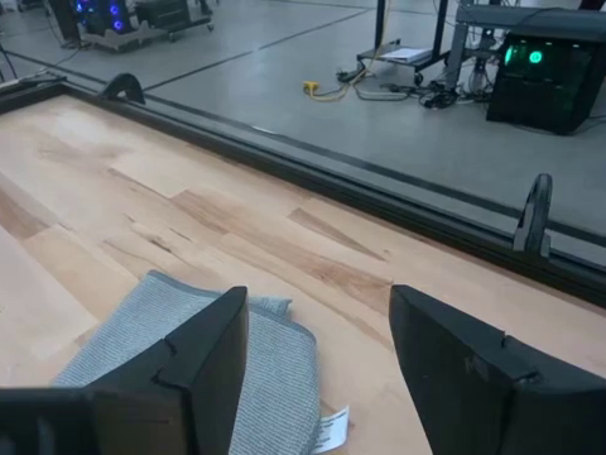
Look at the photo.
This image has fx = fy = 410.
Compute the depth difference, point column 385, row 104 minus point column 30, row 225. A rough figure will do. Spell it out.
Eight feet
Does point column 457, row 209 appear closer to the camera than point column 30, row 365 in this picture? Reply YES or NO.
NO
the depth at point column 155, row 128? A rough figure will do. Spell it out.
Two feet
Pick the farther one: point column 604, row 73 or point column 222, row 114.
Point column 222, row 114
